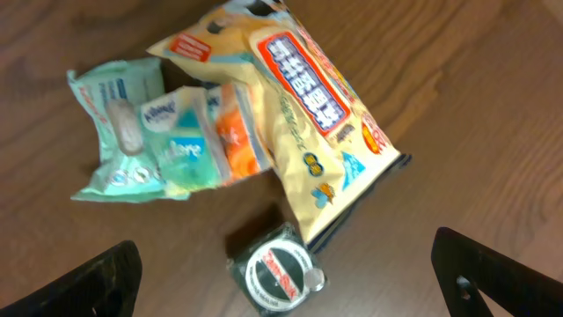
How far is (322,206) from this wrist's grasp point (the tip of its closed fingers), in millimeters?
130

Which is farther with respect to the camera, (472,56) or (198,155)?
(472,56)

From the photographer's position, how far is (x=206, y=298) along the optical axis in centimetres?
24.9

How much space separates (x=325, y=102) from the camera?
0.225 metres

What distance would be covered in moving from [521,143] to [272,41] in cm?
29.1

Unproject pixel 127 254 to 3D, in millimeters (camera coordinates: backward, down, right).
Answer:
(-88, 30, -47)

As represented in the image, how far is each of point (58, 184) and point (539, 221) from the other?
471mm

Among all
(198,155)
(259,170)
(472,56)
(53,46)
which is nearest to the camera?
(198,155)

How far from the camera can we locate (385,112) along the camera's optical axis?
0.943 ft

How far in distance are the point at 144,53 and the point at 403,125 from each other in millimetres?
259

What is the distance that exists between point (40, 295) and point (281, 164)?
0.584 ft

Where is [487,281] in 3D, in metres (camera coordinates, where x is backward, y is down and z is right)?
(-0.070, 0.031, 0.052)

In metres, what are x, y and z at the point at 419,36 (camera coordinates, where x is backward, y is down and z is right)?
(-0.300, -0.127, 0.148)

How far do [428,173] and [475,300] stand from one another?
23.0 cm

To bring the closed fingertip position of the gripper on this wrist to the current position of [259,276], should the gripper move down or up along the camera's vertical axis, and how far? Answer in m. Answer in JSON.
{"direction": "down", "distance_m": 0.064}

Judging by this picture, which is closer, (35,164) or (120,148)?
(120,148)

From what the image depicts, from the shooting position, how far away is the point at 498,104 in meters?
0.306

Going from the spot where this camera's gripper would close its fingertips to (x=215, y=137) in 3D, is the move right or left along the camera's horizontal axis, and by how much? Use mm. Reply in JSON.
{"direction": "left", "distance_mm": 48}

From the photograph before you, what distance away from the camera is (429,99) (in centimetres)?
29.5

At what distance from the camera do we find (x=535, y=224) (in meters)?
0.300

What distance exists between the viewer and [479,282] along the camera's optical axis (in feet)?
0.239

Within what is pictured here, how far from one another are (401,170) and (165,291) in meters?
0.246

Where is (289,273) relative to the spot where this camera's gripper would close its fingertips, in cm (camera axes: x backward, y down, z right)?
(-14.4, 6.3, 0.9)

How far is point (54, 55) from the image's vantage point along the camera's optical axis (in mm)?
249

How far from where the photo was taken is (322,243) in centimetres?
26.5

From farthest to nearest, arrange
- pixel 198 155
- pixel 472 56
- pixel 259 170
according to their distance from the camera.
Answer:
pixel 472 56 → pixel 259 170 → pixel 198 155

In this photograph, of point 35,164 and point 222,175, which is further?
point 35,164
